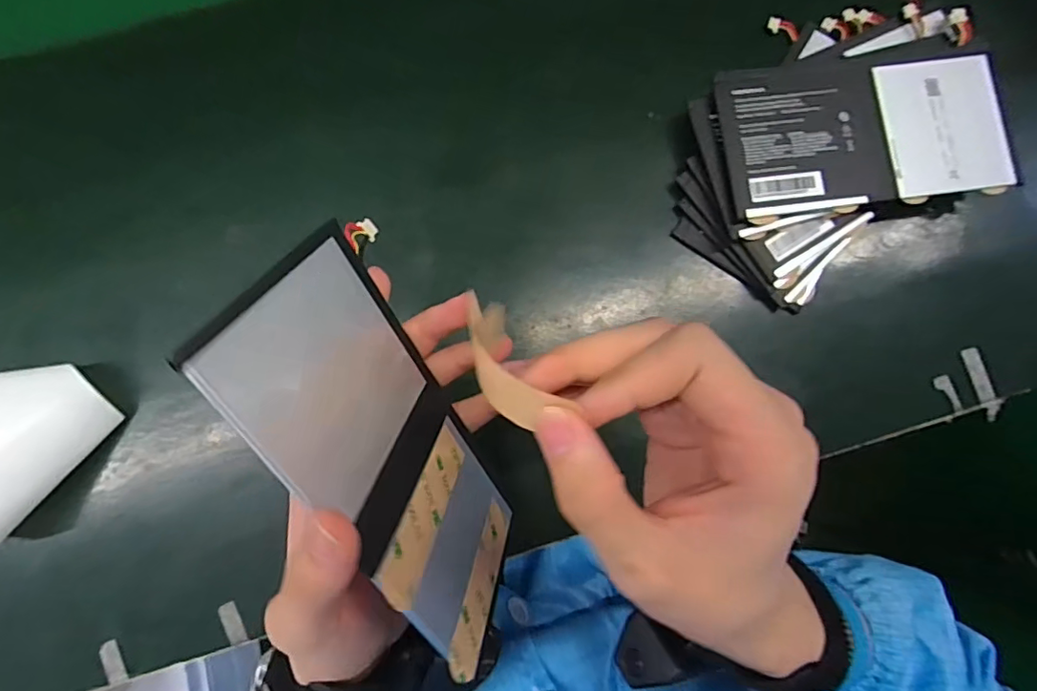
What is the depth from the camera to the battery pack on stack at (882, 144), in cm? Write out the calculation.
Edges: (723, 146), (1004, 113)
Real size parallel to the image plane ≈ 16.6 cm
Size in pixels = √((1004 − 723)² + (146 − 113)²) = 283 px
Focal length ≈ 540 px
Distance from the camera = focal length × real size ÷ size in pixels = 540 × 16.6 ÷ 283 = 31.7 cm
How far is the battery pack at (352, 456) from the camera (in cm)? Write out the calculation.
Edges: (182, 342), (477, 669)
Real size parallel to the image plane ≈ 17.3 cm
Size in pixels = √((477 − 182)² + (669 − 342)²) = 440 px
Distance from the camera = focal length × real size ÷ size in pixels = 540 × 17.3 ÷ 440 = 21.2 cm
